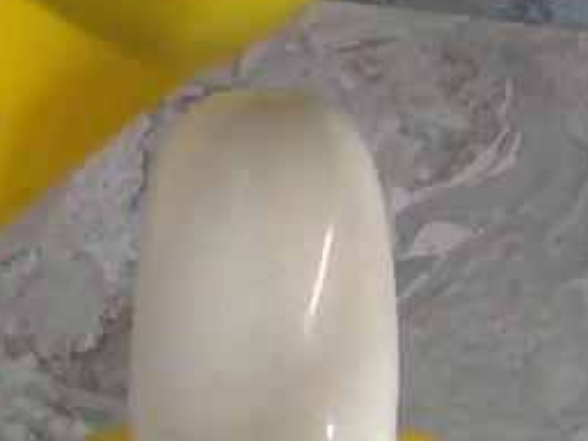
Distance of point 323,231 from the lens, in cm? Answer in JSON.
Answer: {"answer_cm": 6.5}
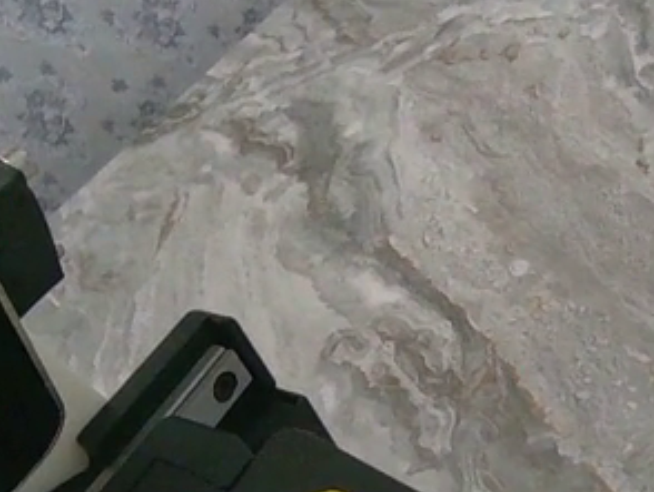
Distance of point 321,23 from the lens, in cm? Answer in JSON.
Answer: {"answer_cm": 66.1}
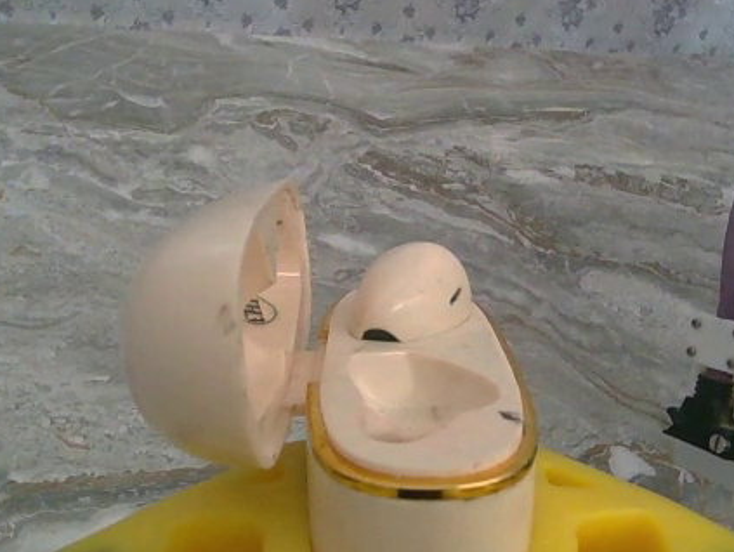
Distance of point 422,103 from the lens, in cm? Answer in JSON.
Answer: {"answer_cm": 51.0}
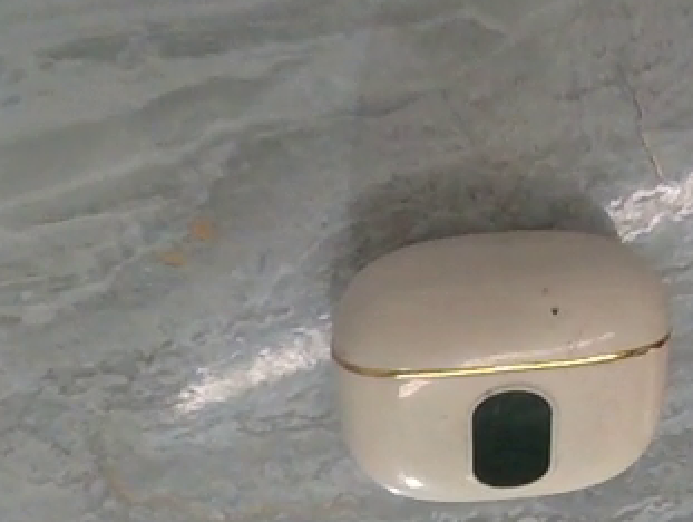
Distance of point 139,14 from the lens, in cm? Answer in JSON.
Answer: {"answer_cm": 13.2}
